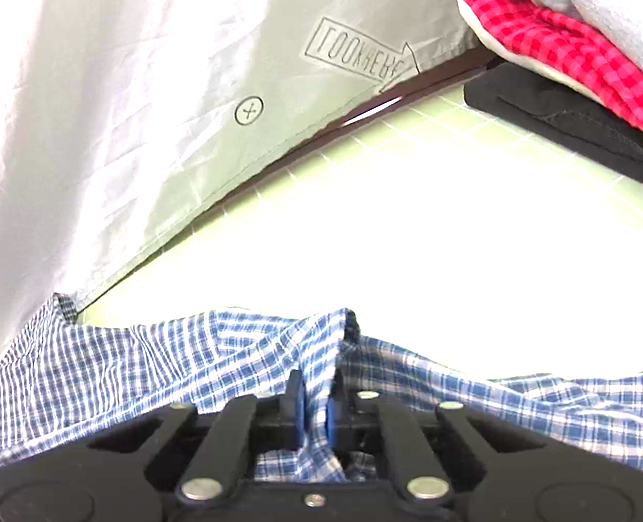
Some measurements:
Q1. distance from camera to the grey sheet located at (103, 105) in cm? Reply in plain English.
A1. It's roughly 27.5 cm from the lens.

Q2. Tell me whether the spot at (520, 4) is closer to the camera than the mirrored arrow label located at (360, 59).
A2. yes

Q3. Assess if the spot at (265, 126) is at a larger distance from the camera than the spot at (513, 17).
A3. yes

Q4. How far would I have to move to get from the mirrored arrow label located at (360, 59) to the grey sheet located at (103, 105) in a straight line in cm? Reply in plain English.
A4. The distance is about 23.1 cm.

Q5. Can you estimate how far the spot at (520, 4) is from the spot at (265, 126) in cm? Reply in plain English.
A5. Close to 24.6 cm.

